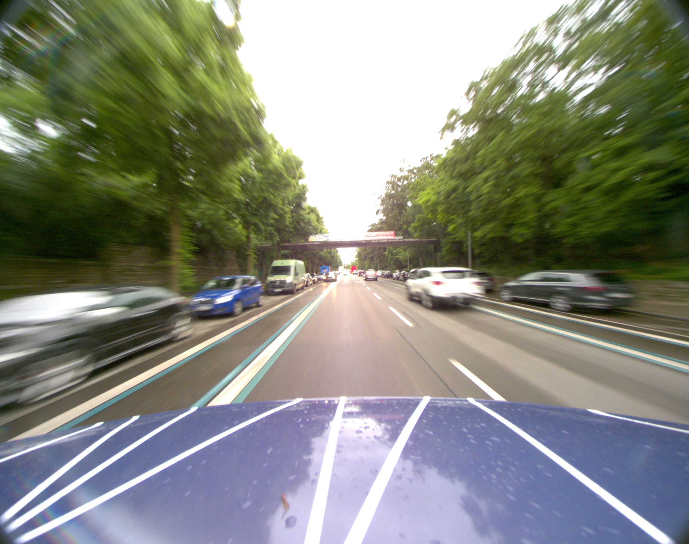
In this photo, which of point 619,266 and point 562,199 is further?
point 619,266

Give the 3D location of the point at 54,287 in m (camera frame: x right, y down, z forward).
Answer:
(-12.47, 0.65, 10.62)

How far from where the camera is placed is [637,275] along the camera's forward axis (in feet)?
37.1

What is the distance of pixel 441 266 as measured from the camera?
37623 millimetres

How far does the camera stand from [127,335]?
4.38 metres

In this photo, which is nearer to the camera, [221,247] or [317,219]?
[221,247]

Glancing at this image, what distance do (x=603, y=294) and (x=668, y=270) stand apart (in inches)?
273

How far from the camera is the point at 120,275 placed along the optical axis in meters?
13.8

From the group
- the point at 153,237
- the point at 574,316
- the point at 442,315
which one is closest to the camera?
the point at 442,315

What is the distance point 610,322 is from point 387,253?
49.1 meters

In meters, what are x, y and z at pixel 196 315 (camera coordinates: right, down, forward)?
(-4.86, 1.44, 8.08)

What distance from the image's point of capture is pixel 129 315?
15.1ft

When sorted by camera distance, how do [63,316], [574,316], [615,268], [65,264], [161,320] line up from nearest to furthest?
[63,316], [161,320], [574,316], [65,264], [615,268]

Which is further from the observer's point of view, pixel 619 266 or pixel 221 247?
pixel 221 247

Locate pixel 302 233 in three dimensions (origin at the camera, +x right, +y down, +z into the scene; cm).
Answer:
(-422, -389, 2491)

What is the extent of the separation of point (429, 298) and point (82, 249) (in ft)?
54.0

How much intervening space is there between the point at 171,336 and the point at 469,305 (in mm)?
7975

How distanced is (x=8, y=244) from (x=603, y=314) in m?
21.5

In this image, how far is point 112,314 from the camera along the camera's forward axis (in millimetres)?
4732

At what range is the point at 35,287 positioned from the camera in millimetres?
9971

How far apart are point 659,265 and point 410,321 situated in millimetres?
13369

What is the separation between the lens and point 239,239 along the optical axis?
25.4m

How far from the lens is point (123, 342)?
4257 mm
